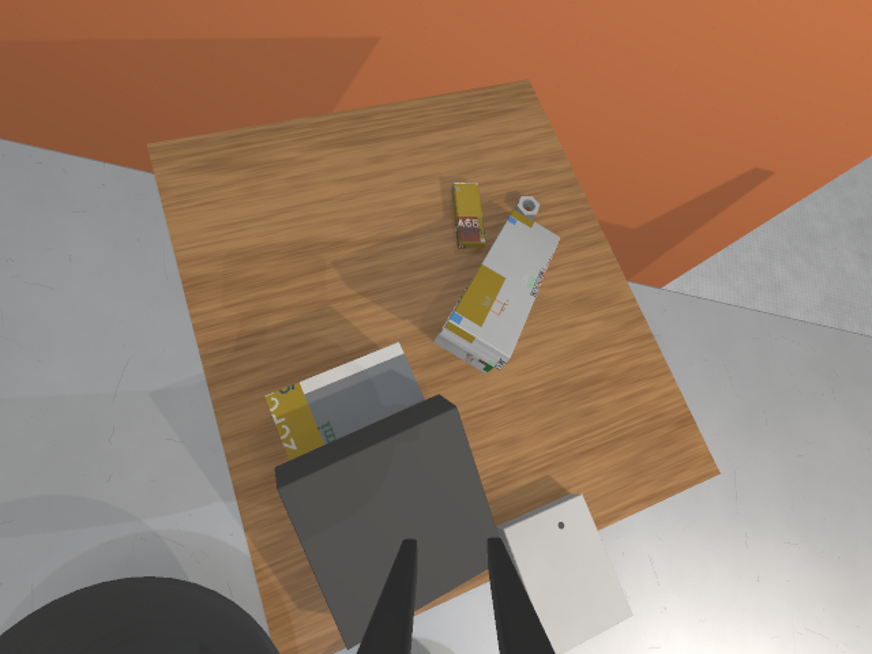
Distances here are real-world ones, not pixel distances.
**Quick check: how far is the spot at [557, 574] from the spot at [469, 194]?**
263 mm.

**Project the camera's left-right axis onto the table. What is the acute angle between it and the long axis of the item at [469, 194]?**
85°.

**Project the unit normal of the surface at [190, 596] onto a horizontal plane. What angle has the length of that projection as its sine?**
57°.

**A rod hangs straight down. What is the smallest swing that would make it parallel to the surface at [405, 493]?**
64°.

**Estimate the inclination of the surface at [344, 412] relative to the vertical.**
90°.

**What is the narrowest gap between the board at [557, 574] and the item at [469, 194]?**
182 mm.

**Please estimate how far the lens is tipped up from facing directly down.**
21°.

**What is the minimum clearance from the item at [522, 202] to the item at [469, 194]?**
29 mm.

